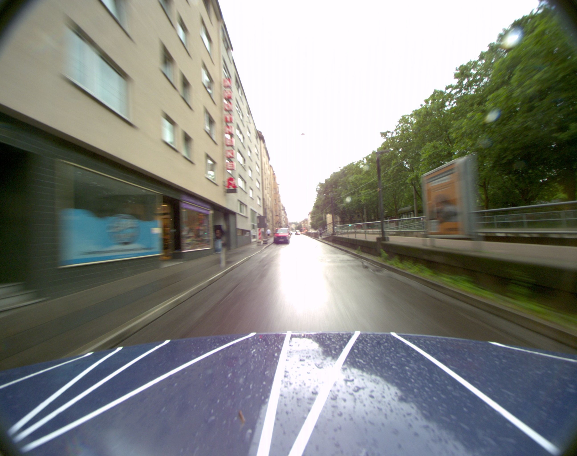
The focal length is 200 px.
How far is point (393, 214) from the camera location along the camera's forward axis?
4779cm

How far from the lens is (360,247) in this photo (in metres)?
11.5

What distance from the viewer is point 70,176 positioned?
482 cm

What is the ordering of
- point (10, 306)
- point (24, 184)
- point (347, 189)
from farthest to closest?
point (347, 189) → point (24, 184) → point (10, 306)

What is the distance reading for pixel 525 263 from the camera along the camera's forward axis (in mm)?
4558

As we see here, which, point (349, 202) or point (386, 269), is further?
point (349, 202)

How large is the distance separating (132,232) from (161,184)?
2.29 m

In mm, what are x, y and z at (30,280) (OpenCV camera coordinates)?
(-4970, 958, 3879)

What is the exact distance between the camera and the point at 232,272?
8.11m

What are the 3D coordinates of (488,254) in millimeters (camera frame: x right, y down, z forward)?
(5868, 726, 5973)

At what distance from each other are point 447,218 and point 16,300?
9422 mm

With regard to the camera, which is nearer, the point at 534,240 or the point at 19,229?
the point at 19,229

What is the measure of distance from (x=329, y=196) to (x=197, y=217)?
60708 mm

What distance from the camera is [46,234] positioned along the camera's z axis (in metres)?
4.13

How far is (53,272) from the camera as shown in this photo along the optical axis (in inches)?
165

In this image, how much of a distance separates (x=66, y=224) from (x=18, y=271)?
112 cm

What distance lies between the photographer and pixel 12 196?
12.9ft

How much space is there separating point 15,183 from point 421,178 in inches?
1028

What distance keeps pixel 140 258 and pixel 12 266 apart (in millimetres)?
2802

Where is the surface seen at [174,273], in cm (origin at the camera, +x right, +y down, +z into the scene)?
(-429, 159, 752)

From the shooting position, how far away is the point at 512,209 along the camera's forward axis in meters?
25.9

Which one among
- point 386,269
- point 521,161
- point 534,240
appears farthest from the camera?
point 521,161
